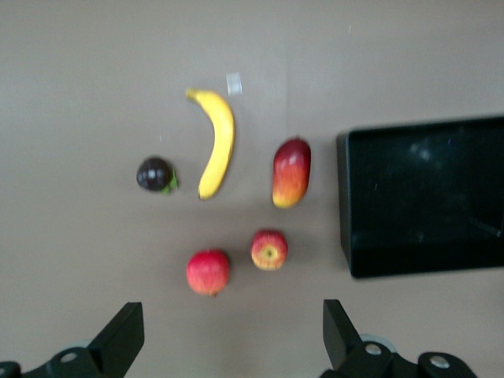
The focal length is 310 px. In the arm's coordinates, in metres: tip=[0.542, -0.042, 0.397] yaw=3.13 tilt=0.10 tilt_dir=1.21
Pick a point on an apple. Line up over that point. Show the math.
Apple: pixel (268, 252)
Spot straight below the gripper: (256, 185)
Gap right in the image ≈ 0.021 m
Gap up in the image ≈ -0.106 m
Image right, in the arm's axes = (cos(yaw), sin(yaw)) = (cos(3.13), sin(3.13)) = (-1.000, 0.012)
Image up, in the arm's axes = (-sin(yaw), cos(yaw)) = (-0.012, -1.000)
Move = gap right × image right + gap up × image up = 0.021 × (-1.000, 0.012) + (-0.106) × (-0.012, -1.000) = (-0.020, 0.106) m
Target = tip + move = (0.542, -0.042) + (-0.020, 0.106) = (0.522, 0.064) m
Length of the move = √((-0.020)² + 0.106²) = 0.108 m
Lined up already (within 0.02 m)? 0.108 ≥ 0.02, so no
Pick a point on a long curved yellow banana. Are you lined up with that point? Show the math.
Long curved yellow banana: pixel (214, 105)
Spot straight below the gripper: (256, 185)
Gap right in the image ≈ -0.068 m
Gap up in the image ≈ 0.140 m
Image right, in the arm's axes = (cos(yaw), sin(yaw)) = (cos(3.13), sin(3.13)) = (-1.000, 0.012)
Image up, in the arm's axes = (-sin(yaw), cos(yaw)) = (-0.012, -1.000)
Move = gap right × image right + gap up × image up = -0.068 × (-1.000, 0.012) + 0.140 × (-0.012, -1.000) = (0.066, -0.141) m
Target = tip + move = (0.542, -0.042) + (0.066, -0.141) = (0.608, -0.183) m
Length of the move = √(0.066² + (-0.141)²) = 0.156 m
Lined up (within 0.02 m)? 0.156 ≥ 0.02, so no
